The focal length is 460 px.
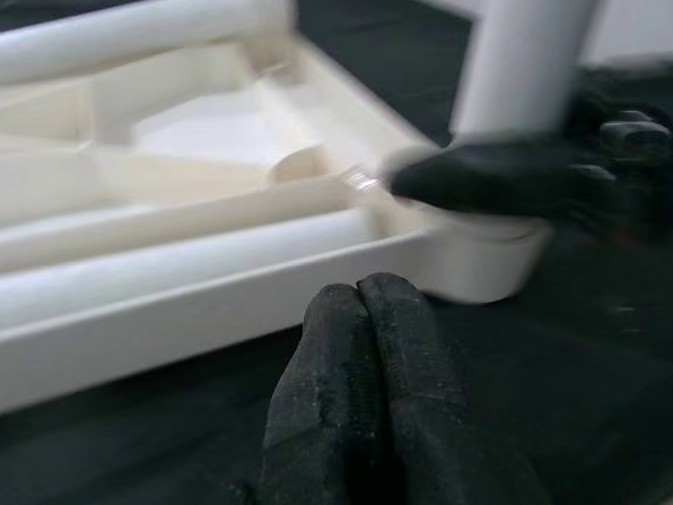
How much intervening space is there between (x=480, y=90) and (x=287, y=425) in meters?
0.142

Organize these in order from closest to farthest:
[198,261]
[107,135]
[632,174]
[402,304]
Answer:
[402,304] → [632,174] → [198,261] → [107,135]

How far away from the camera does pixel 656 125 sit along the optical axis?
0.139 metres

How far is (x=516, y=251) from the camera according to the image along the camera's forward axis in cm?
18.9

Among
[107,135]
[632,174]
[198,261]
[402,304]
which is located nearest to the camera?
[402,304]

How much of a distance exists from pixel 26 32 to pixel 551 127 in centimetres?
34.6

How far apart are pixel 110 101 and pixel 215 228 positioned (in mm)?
187

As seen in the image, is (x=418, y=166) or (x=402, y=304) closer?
(x=402, y=304)

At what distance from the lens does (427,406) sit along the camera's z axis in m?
0.060

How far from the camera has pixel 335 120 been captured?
0.299 m

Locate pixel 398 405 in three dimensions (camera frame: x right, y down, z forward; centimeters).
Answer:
(0.8, 2.0, 6.1)

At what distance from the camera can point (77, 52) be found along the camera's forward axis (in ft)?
1.066

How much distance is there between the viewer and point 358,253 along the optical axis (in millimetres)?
179

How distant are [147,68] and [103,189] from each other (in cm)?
14.8

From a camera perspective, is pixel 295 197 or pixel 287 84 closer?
pixel 295 197

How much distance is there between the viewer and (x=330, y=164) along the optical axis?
24.0 centimetres

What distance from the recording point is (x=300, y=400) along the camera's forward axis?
6.3 cm

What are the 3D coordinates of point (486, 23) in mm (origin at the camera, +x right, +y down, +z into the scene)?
(51, -78, 157)

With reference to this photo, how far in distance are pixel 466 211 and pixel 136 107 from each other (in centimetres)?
25.9

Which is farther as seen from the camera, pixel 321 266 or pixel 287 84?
pixel 287 84

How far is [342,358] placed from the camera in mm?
67

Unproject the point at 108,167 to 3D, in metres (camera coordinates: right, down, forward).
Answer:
(-0.118, -0.044, 0.236)

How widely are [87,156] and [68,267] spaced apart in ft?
0.254
